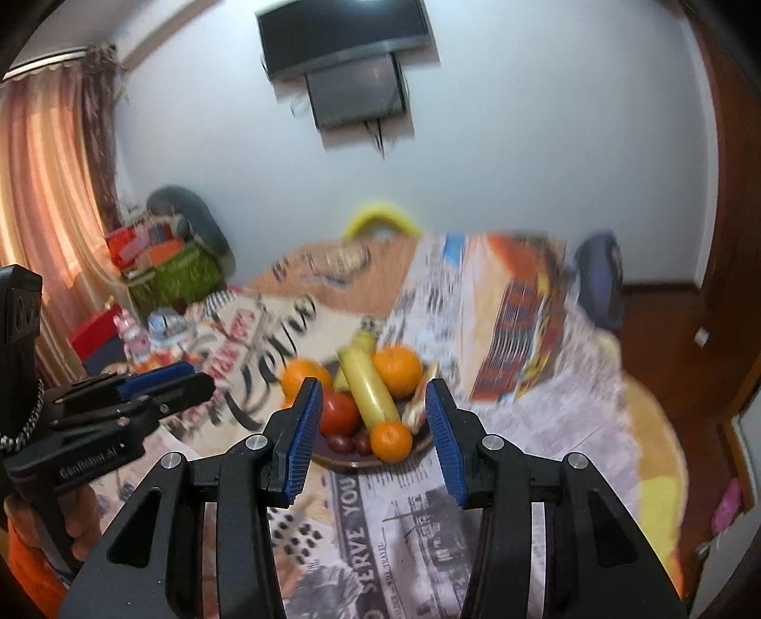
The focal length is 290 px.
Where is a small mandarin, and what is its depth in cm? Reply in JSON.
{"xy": [390, 441], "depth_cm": 24.0}
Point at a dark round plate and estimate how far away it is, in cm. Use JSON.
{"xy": [419, 450], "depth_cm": 27.3}
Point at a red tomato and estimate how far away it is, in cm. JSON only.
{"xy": [339, 413], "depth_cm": 28.2}
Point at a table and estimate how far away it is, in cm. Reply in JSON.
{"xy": [546, 428], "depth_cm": 25.0}
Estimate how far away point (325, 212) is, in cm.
134.7
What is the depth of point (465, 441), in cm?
7.9
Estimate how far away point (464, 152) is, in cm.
107.2
